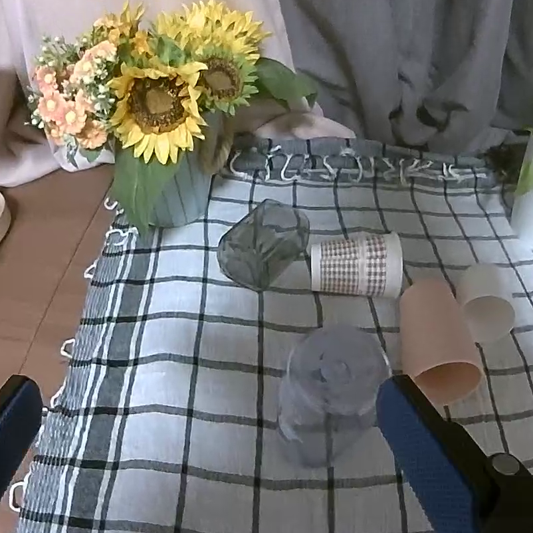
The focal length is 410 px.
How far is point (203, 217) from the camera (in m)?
0.537
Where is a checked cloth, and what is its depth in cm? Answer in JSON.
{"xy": [167, 517], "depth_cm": 26.9}
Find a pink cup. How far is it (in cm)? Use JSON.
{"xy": [440, 355], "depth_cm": 28.5}
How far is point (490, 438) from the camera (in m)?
0.283
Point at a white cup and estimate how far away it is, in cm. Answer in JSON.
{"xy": [484, 288], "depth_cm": 33.7}
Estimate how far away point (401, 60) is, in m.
0.482
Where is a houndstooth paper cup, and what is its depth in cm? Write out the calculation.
Position in the image: (363, 264)
Edge pixels: (355, 237), (357, 295)
Size in pixels = √((357 - 355)² + (295 - 237)²) = 58 px
Physical size ≈ 5.9 cm
Distance from the camera = focal length · physical size / size in pixels = 410 · 5.9 / 58 = 41.7 cm
